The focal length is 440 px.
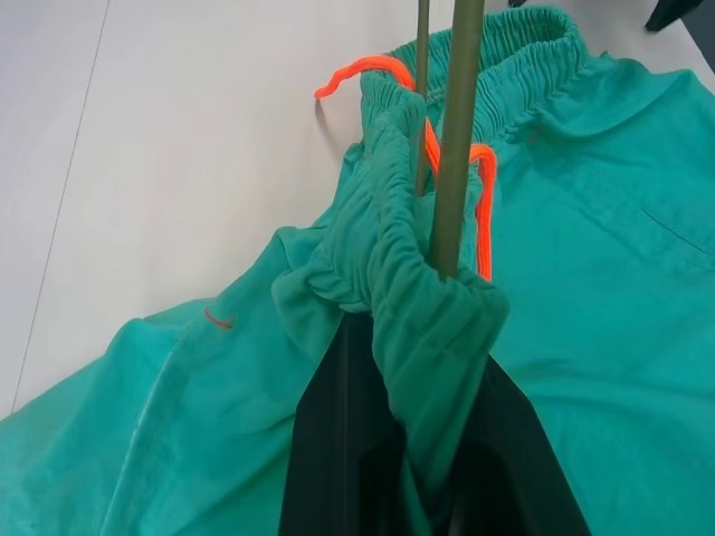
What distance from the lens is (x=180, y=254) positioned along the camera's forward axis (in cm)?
22.7

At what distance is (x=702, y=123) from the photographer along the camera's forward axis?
17.9 centimetres

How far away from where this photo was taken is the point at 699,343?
0.155 metres

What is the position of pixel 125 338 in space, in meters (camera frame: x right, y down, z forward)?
(-0.095, 0.029, 0.179)

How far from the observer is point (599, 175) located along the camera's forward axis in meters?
0.188

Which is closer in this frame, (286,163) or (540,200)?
(540,200)

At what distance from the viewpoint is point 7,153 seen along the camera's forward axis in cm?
30.2

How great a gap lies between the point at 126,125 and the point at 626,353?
30.6 centimetres

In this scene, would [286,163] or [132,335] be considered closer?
[132,335]

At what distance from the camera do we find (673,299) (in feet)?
0.544

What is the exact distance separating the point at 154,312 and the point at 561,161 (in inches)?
7.89

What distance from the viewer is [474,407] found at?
2.30 inches

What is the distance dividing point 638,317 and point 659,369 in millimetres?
21

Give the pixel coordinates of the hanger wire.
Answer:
(458,134)

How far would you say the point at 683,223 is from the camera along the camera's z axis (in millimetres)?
176

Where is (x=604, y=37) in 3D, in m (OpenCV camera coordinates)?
(0.124, -0.116, 0.216)

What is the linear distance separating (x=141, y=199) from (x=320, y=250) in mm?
200

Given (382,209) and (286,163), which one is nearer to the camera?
(382,209)
